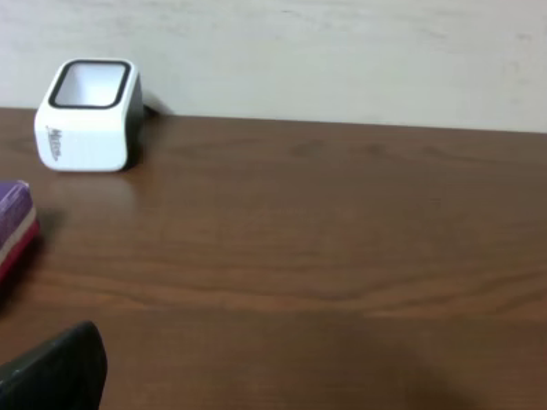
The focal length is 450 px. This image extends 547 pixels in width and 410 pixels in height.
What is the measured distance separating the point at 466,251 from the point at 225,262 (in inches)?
8.17

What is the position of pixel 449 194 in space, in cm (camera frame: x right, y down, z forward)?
(18.6, -1.1, 45.5)

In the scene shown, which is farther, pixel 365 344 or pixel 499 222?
pixel 499 222

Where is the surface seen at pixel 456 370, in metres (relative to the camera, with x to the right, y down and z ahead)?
(0.118, 0.106, 0.279)

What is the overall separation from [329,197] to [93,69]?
299 millimetres

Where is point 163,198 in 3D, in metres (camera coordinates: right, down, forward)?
(-0.106, -0.006, 0.447)

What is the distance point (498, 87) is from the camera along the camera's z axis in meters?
0.563

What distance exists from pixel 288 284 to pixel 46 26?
1.511 ft

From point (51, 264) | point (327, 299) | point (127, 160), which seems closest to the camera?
point (327, 299)

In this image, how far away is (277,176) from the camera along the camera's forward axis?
48.2 centimetres

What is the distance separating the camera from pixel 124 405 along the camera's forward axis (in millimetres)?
267

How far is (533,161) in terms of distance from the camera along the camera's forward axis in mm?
520

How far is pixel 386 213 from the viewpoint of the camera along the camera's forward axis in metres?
0.425

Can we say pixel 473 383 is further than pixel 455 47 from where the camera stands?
No

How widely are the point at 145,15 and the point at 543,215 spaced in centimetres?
50.5

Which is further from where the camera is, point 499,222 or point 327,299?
point 499,222

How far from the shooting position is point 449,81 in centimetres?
56.4

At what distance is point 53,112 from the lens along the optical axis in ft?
1.511

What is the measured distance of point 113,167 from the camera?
1.583 feet

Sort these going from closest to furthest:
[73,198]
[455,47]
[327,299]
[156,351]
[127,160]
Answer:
[156,351] < [327,299] < [73,198] < [127,160] < [455,47]

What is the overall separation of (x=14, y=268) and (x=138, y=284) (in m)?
0.099

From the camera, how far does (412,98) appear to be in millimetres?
580
